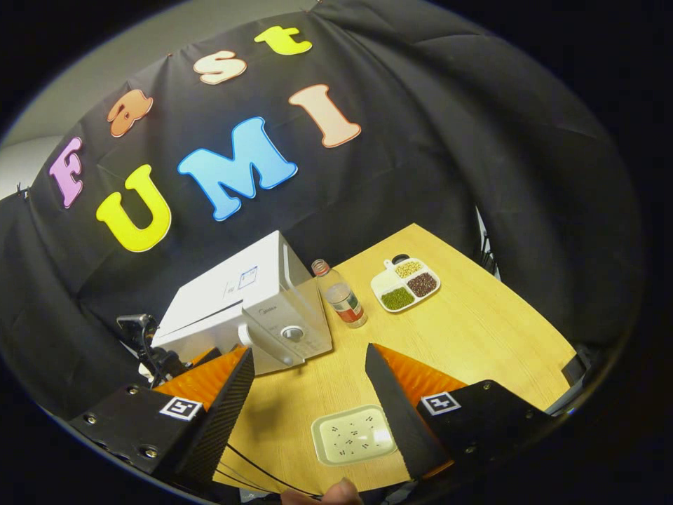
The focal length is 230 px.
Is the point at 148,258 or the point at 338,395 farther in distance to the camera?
the point at 148,258

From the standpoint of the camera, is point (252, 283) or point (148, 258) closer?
point (252, 283)

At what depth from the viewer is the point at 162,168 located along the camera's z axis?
550 mm

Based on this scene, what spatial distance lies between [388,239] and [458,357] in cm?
52.4

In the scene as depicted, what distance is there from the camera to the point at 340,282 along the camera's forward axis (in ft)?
1.493

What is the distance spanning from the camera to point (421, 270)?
54.6cm

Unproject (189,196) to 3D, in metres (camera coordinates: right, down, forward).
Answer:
(-0.484, -0.221, 0.614)

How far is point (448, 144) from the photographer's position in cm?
65.9

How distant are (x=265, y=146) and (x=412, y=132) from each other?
21.14 inches

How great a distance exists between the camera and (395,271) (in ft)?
1.932

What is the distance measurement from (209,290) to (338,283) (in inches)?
12.12

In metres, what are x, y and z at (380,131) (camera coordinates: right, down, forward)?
(0.175, -0.496, 0.700)

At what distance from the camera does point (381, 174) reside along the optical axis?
0.750 m

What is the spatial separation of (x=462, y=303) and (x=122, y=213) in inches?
43.98

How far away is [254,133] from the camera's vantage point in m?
0.606

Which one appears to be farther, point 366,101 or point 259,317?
point 366,101

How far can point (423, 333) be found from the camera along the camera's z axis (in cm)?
42.7
